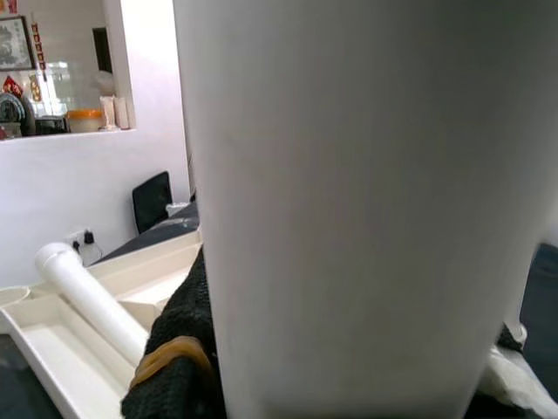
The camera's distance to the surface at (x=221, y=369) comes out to 3 inches.
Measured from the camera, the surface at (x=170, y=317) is 3 inches away.
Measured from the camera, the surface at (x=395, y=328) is 2 inches away.
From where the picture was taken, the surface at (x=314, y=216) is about 2 inches away.
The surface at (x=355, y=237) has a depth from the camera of 2 inches.
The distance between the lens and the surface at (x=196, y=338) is 3 inches.
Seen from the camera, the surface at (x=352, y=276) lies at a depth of 2 inches.
